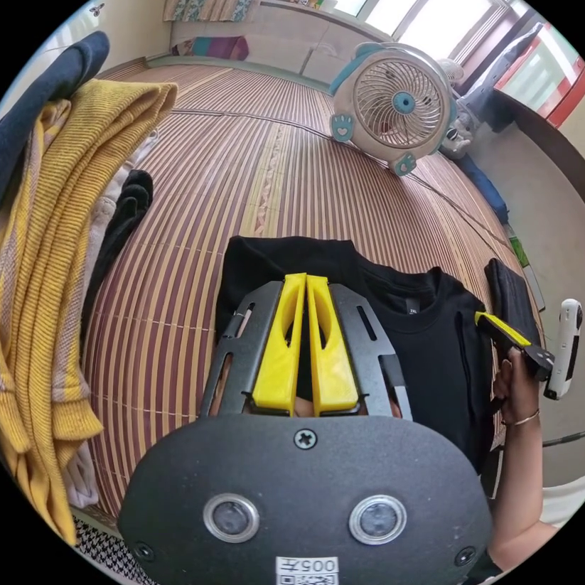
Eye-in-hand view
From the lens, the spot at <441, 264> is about thirty-seven centimetres away.
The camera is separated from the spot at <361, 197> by thirty-six centimetres.
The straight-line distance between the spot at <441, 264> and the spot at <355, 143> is thirty-eight centimetres.
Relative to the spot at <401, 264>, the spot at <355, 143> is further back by twelve centimetres.
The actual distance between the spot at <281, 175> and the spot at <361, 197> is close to sixteen centimetres.
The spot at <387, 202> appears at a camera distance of thirty-nine centimetres.
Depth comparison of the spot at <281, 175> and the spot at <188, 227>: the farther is the spot at <281, 175>.
